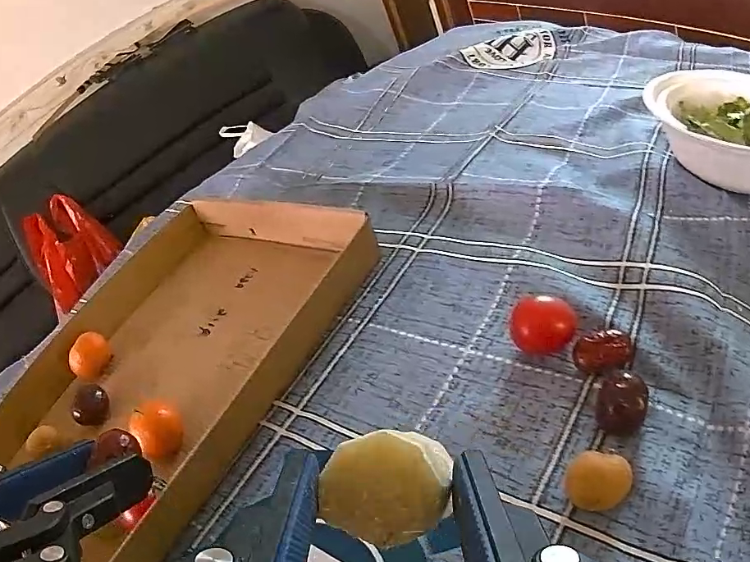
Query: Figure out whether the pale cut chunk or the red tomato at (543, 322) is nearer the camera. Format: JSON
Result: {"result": "pale cut chunk"}
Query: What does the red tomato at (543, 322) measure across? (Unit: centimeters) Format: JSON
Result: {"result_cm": 3.4}
